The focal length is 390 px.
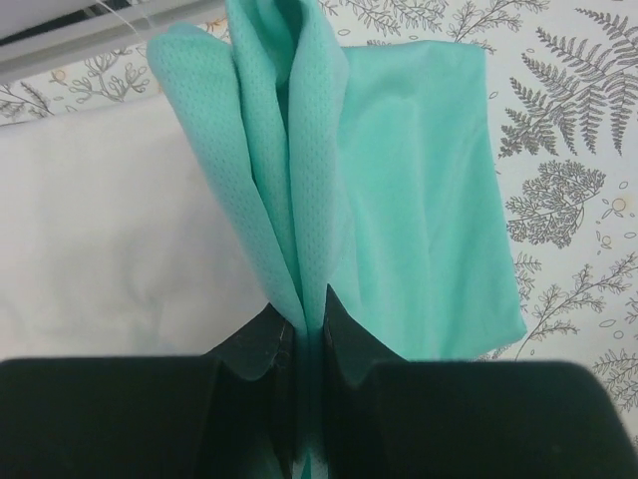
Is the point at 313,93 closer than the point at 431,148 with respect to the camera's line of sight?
Yes

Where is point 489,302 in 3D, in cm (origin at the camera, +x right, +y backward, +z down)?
(11.7, -25.5, 3.9)

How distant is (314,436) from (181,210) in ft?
0.651

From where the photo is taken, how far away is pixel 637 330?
0.888ft

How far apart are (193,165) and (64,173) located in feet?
0.294

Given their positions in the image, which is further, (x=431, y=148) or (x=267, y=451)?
(x=431, y=148)

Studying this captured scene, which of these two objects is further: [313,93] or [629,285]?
[629,285]

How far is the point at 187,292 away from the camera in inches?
10.51

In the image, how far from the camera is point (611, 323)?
0.271 meters

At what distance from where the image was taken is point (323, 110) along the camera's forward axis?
9.9 cm

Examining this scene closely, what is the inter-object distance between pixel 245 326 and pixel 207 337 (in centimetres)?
18.3

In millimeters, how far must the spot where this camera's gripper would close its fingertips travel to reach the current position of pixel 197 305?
142

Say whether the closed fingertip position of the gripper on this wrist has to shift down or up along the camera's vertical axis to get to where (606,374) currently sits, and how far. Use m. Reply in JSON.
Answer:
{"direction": "down", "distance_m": 0.075}

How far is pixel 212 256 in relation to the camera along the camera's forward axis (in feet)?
0.872

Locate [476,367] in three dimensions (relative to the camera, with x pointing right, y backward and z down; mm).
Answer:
(14, -34, 11)

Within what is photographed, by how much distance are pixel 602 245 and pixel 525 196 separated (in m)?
0.064

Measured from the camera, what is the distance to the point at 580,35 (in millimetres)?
261

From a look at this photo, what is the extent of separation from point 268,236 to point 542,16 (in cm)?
27.7

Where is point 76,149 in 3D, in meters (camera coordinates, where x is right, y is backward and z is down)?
(-0.160, -0.264, -0.064)

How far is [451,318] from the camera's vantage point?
25.1cm

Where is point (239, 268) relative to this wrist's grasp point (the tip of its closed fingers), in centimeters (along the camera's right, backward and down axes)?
(-4.7, -11.6, 0.0)

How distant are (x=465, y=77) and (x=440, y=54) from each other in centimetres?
2.3

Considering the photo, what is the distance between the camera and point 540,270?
27.0 cm

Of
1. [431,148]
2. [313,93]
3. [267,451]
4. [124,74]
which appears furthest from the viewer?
[124,74]

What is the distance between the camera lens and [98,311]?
26.7 centimetres

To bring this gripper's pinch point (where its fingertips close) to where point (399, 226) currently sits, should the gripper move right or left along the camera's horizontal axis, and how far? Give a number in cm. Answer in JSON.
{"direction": "right", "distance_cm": 5.5}

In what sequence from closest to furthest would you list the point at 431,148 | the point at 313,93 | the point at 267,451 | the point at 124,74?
the point at 267,451, the point at 313,93, the point at 431,148, the point at 124,74
